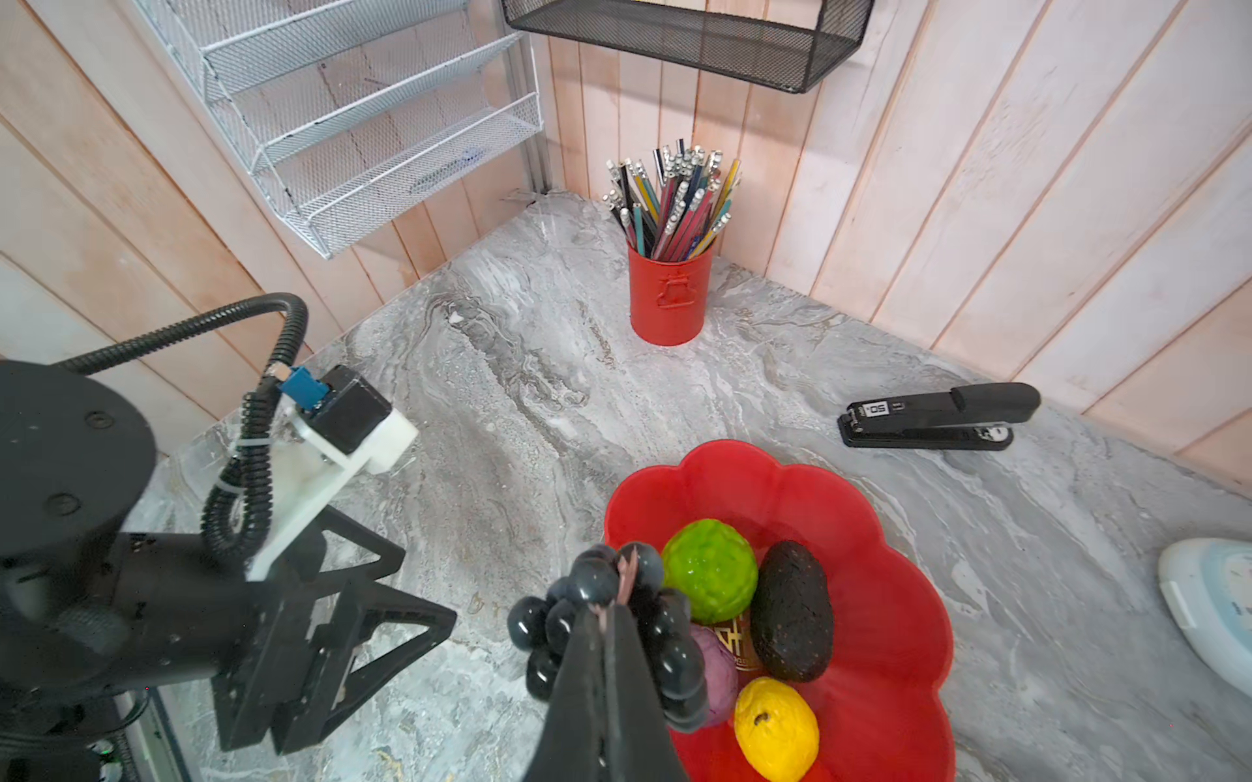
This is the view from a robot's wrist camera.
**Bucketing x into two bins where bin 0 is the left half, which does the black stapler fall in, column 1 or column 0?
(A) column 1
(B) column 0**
(A)

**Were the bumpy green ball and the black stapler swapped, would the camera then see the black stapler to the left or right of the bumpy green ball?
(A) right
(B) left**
(B)

